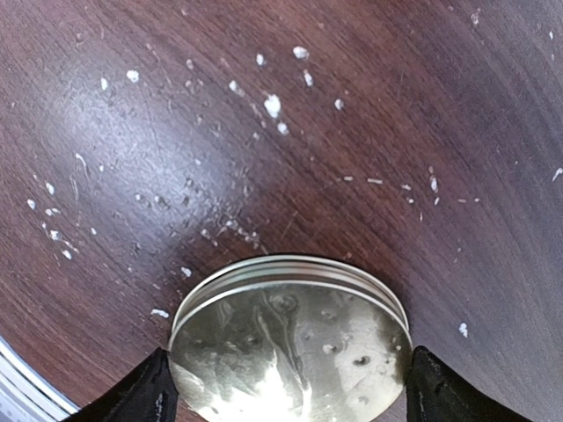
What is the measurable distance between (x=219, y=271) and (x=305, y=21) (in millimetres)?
74

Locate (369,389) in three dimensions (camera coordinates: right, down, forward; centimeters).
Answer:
(2.9, 6.2, 8.7)

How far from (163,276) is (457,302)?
10.1 centimetres

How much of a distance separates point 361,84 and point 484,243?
2.56 inches

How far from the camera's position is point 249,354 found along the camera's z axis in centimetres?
8.1

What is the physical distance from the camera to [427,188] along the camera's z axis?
0.258 ft

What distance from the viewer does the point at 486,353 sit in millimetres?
100

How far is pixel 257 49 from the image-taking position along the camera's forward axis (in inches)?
2.67

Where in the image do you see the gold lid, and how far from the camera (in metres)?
(290, 338), 0.080 metres

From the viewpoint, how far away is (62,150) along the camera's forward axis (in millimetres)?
75

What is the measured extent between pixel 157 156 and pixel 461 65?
0.292 ft

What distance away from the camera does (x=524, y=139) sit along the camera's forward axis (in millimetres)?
73

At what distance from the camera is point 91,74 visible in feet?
0.224

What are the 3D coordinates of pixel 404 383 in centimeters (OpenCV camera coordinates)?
(4.2, 6.2, 8.8)

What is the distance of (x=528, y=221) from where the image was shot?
0.268 feet
